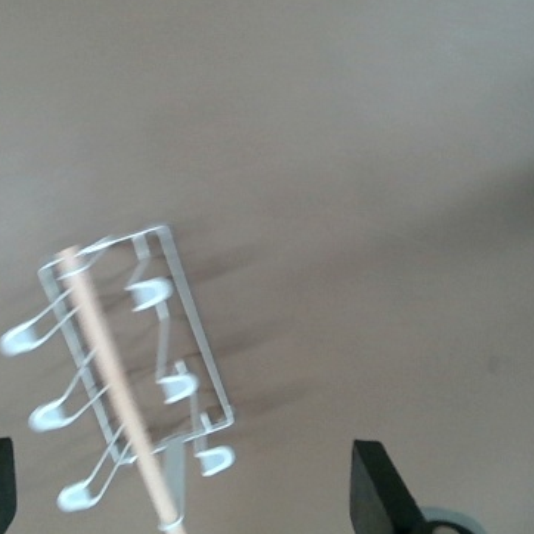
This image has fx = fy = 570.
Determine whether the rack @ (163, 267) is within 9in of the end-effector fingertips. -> No
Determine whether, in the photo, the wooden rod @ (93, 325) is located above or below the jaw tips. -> Above
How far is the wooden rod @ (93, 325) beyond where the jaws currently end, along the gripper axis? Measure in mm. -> 266mm
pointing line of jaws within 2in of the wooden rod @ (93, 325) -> No
